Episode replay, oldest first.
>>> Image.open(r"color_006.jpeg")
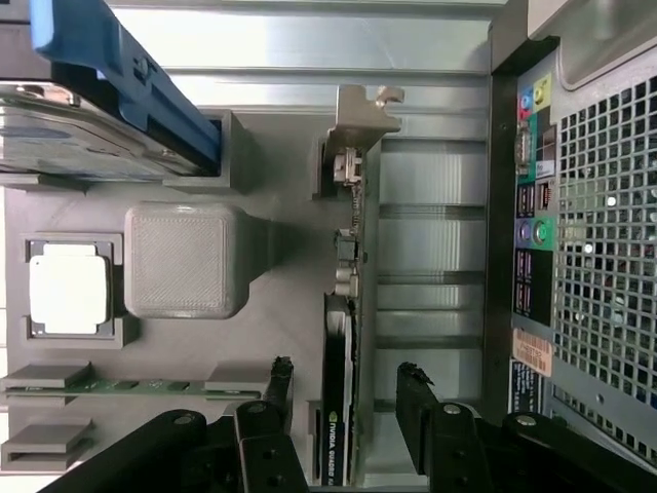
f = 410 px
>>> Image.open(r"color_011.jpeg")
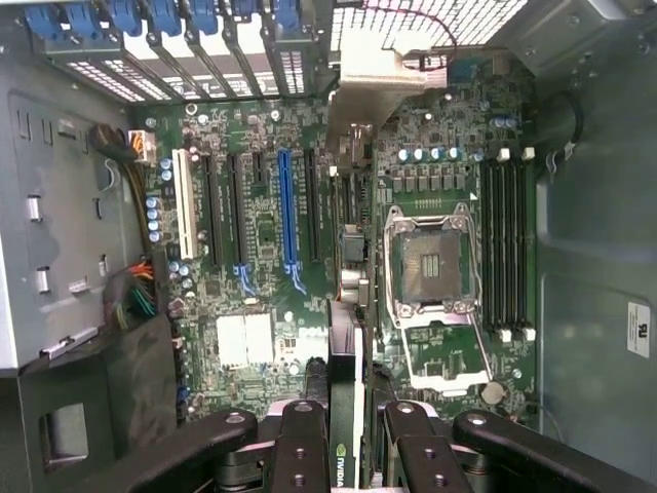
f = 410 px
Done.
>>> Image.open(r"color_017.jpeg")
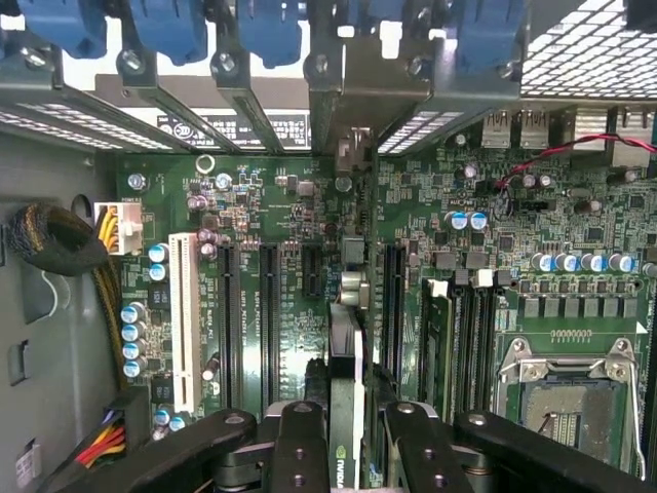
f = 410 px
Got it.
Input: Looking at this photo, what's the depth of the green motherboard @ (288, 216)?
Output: 19.9 cm
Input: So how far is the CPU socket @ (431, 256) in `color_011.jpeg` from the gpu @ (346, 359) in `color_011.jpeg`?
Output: 22.6 cm
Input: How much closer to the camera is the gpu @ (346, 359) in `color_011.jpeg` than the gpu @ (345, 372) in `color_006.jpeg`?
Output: 3.5 cm
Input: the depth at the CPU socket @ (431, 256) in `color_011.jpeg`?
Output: 33.8 cm
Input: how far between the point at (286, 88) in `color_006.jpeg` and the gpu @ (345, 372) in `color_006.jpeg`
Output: 16.7 cm
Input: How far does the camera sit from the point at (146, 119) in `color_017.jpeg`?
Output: 12.6 cm
